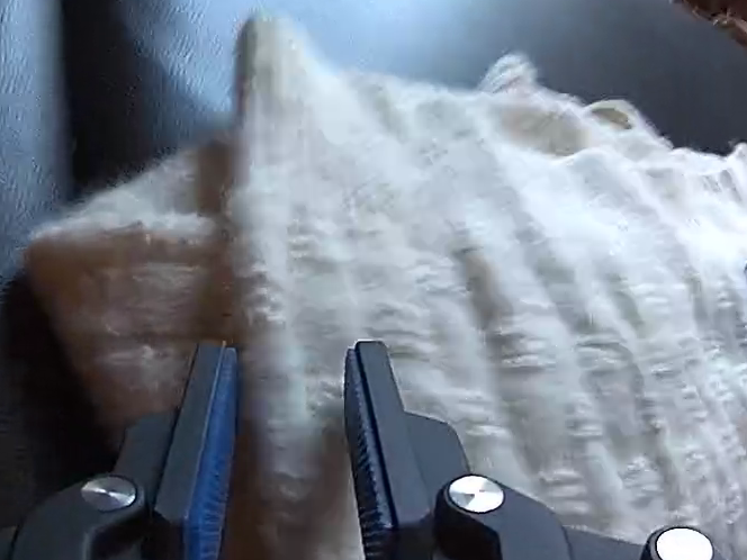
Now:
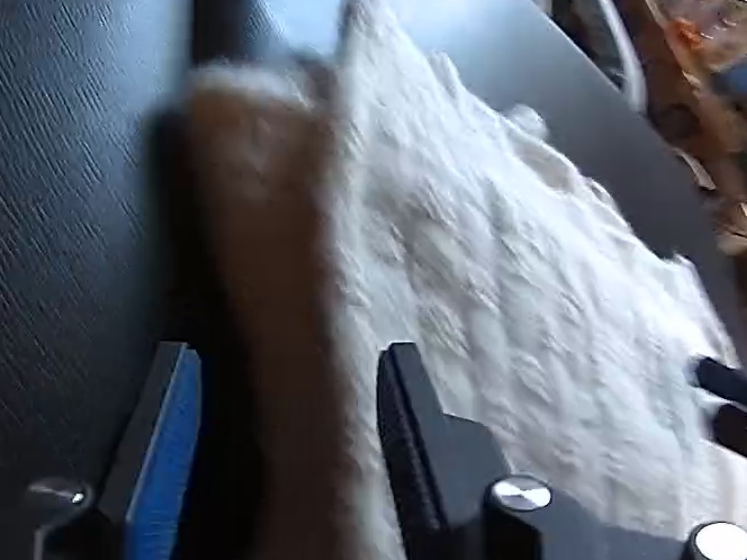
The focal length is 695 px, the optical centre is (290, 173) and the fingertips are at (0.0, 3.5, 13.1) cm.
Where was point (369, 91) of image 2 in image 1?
[274, 165]
